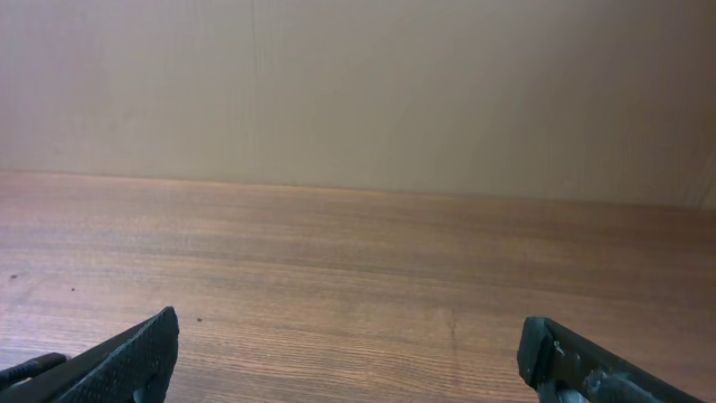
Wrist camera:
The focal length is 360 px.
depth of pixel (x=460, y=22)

20.1 in

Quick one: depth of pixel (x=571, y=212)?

22.6 in

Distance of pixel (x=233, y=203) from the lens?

22.9 in

